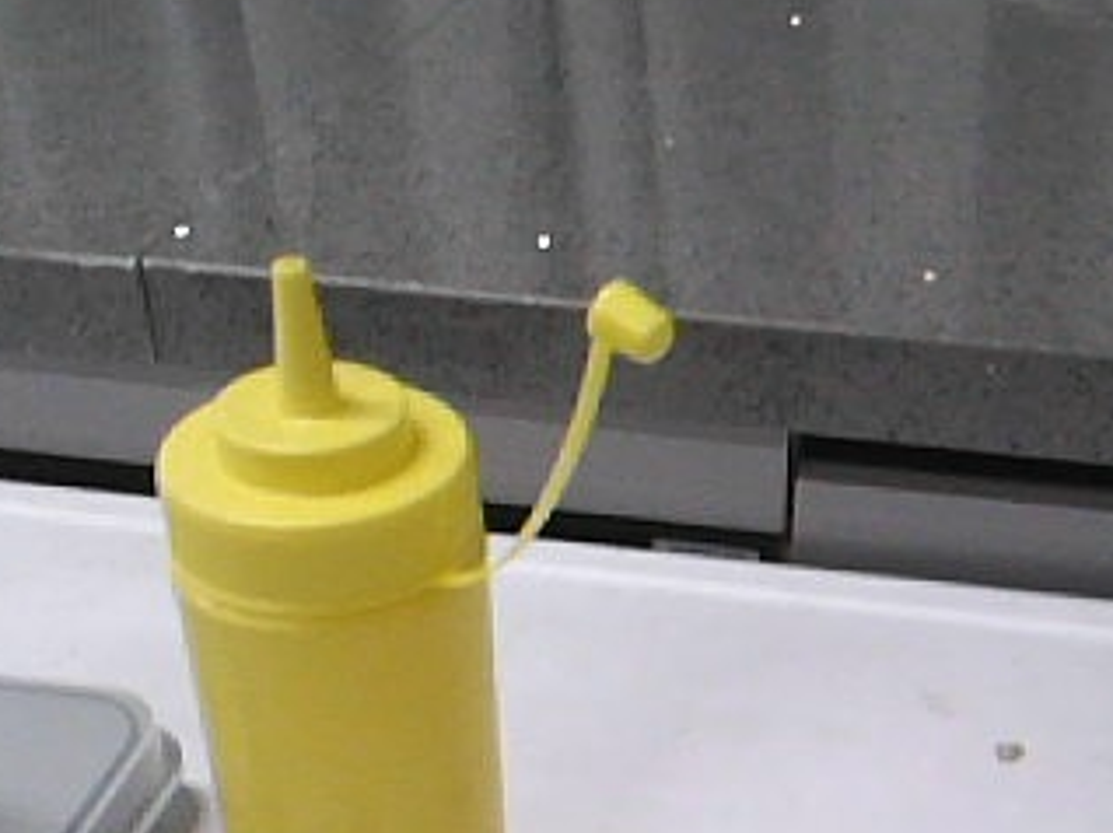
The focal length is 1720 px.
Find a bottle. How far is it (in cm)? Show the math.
Location: (320, 488)
Endpoints: (200, 701), (490, 649)
Span in pixels = √((490 - 200)² + (701 - 649)²) = 295 px
Actual span ≈ 5.9 cm
Depth = focal length × actual span / span in pixels = 1720 × 5.9 / 295 = 34.4 cm
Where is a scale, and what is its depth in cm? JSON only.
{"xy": [29, 796], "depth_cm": 44.6}
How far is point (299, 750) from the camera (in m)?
0.343
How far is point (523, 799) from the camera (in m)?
0.505
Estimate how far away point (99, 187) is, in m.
0.646
